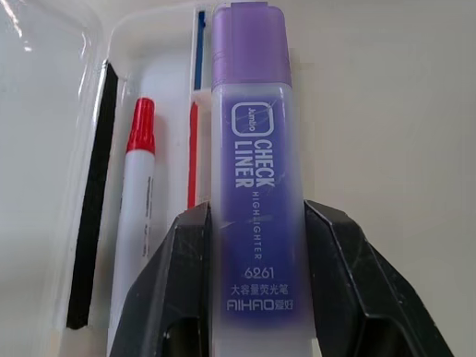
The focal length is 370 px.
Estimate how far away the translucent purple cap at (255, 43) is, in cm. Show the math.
Actual size ≈ 2.2 cm
Opposite edges: (212, 45), (286, 43)
Apparent size = sqrt((286 - 212)^2 + (45 - 43)^2) = 74 px
Depth = focal length * actual size / apparent size = 370 * 2.2 / 74 = 11.0 cm
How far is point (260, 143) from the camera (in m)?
0.094
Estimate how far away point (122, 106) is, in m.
0.195
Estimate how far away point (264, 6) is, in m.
0.111
